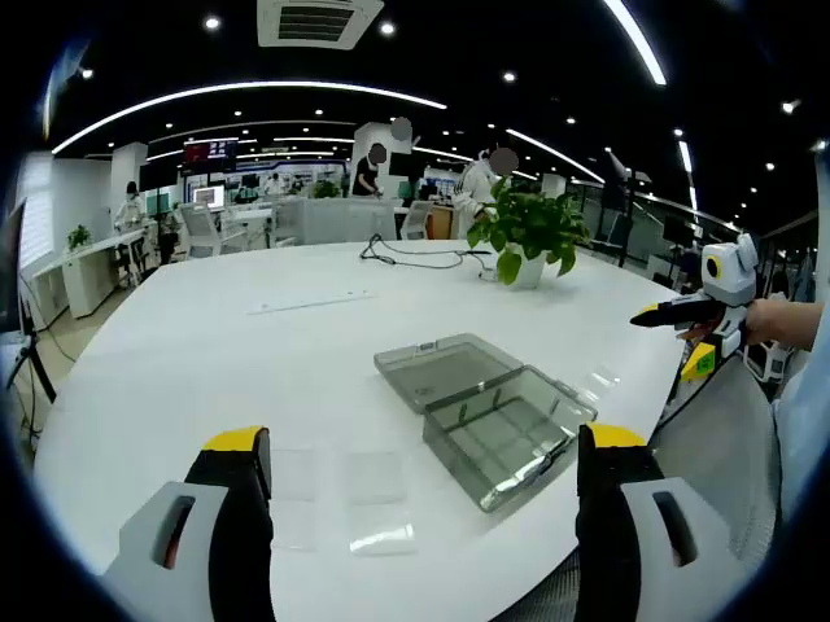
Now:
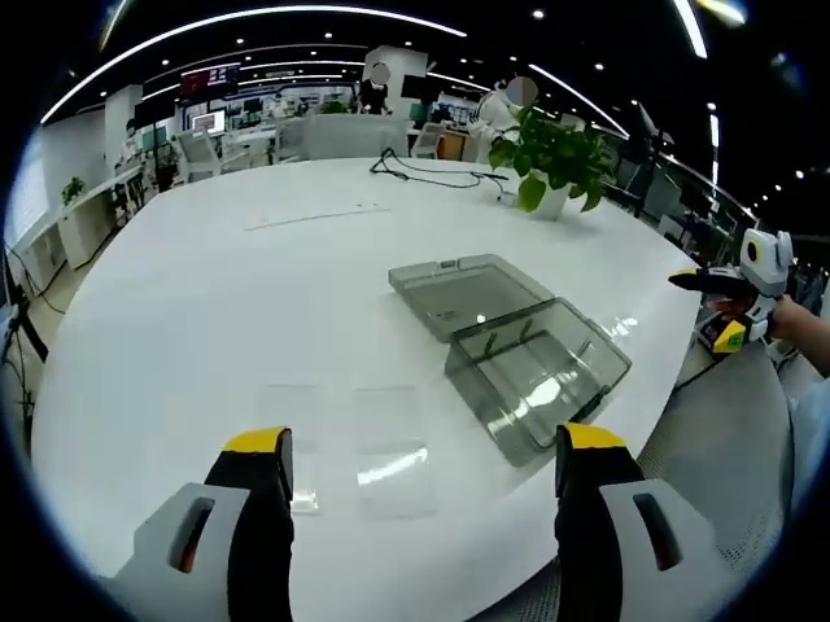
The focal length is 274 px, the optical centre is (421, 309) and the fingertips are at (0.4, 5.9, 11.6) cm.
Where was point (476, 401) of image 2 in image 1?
[451, 462]
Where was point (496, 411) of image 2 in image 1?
[466, 470]
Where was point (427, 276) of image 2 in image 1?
[408, 358]
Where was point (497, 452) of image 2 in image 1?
[470, 502]
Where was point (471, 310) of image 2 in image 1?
[446, 386]
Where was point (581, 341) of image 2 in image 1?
[551, 401]
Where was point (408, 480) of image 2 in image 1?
[390, 527]
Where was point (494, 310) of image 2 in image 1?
[466, 383]
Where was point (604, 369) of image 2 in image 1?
[573, 423]
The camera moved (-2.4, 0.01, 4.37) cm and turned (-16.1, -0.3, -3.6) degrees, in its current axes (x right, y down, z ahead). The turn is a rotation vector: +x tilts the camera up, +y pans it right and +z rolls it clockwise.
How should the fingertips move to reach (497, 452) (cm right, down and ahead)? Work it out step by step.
In image 1: (470, 502)
Lens distortion: too large to triangulate
Estimated depth ~ 18.2 cm
Right of the camera ~ 5.8 cm
Down from the camera ~ 10.9 cm
From the fingertips = (right, down, depth) - fingertips = (5.8, 10.9, 18.2) - (0.4, 5.9, 11.6) = (5.4, 5.0, 6.6) cm
Between the fingers? no
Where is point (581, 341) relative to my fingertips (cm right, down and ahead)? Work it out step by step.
In image 1: (551, 401)
Lens distortion: too large to triangulate
Estimated depth ~ 26.1 cm
Right of the camera ~ 17.5 cm
Down from the camera ~ 3.5 cm
From the fingertips = (right, down, depth) - fingertips = (17.5, 3.5, 26.1) - (0.4, 5.9, 11.6) = (17.1, -2.4, 14.5) cm
Between the fingers? no
